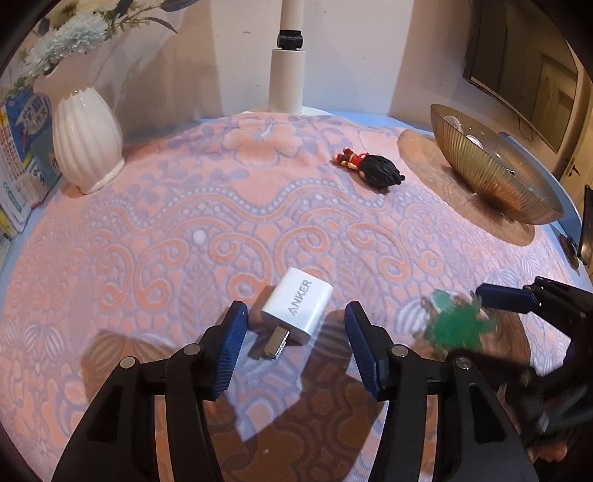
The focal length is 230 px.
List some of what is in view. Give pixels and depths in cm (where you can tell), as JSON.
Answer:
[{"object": "amber ribbed glass bowl", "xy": [500, 178]}, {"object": "white vase", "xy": [87, 141]}, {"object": "small figurine", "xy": [371, 167], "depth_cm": 19.2}, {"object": "white lamp post", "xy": [287, 74], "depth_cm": 23.3}, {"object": "translucent green toy", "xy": [460, 323], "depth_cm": 11.7}, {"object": "white Anker charger", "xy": [297, 310], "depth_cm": 10.1}]

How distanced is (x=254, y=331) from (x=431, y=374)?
90 millimetres

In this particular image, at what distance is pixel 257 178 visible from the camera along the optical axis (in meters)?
0.199

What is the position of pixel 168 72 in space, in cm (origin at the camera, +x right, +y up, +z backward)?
(-20.3, 28.3, -24.3)

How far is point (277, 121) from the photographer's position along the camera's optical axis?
0.814 ft

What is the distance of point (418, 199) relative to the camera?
20.2 cm

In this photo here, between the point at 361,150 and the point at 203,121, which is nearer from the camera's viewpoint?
the point at 361,150

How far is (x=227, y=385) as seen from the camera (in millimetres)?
75

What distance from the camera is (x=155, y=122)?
0.998ft

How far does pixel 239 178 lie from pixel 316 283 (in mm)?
136

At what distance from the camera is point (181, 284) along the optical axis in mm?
128

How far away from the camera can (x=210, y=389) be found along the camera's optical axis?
0.200 feet

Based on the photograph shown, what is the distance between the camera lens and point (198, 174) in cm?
20.0

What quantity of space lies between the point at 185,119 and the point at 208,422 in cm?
41.9

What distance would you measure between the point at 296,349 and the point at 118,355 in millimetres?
107

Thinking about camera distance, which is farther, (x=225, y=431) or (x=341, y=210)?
(x=341, y=210)

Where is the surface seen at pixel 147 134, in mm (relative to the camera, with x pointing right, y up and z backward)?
(-255, 197, -301)

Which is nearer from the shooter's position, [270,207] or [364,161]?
[270,207]
